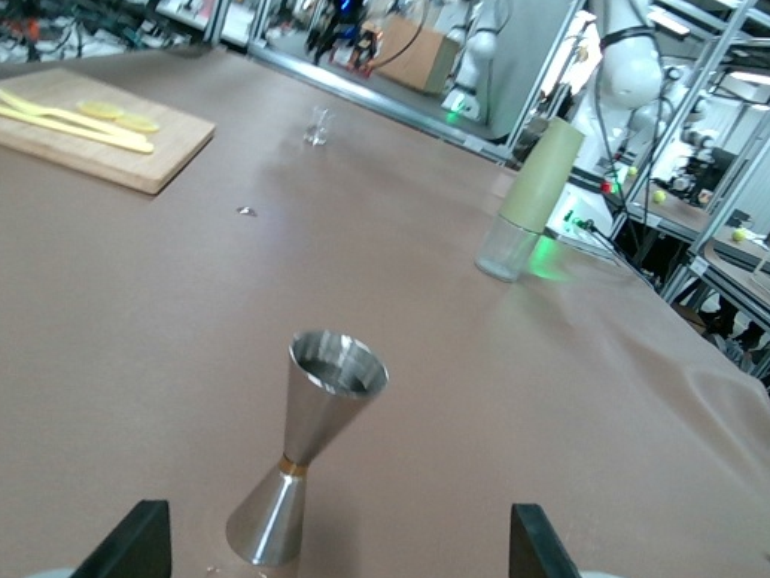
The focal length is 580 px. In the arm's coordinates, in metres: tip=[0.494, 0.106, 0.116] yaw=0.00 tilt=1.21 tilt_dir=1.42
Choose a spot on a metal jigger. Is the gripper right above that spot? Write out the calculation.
Metal jigger: pixel (335, 374)
Going straight down, the gripper lands: below the image
Error right in the image ≈ 0.002 m
Error up in the image ≈ 0.109 m
Image right, in the arm's axes = (cos(yaw), sin(yaw)) = (cos(0.00), sin(0.00)) = (1.000, 0.000)
Image up, in the arm's axes = (-sin(yaw), cos(yaw)) = (0.000, 1.000)
Move = error right × image right + error up × image up = 0.002 × (1.000, 0.000) + 0.109 × (0.000, 1.000) = (0.002, 0.109) m
New position = tip + move = (0.494, 0.106) + (0.002, 0.109) = (0.496, 0.215) m
Length of the move = √(0.002² + 0.109²) = 0.109 m
Lined up (within 0.02 m)? 0.109 ≥ 0.02, so no
